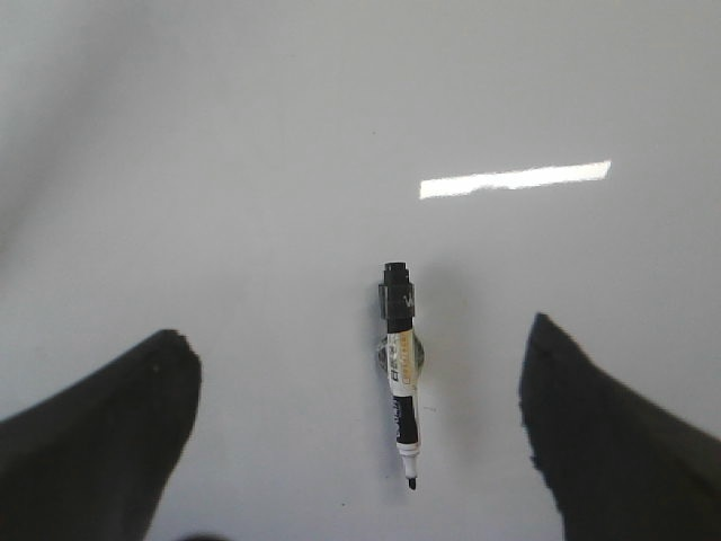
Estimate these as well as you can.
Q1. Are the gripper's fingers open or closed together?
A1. Open

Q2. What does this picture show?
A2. A black-and-white marker lies on a plain pale grey surface, with a small round object beneath it and blurry dark gripper fingers at the lower left and right.

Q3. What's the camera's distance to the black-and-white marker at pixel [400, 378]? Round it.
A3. About 13 inches.

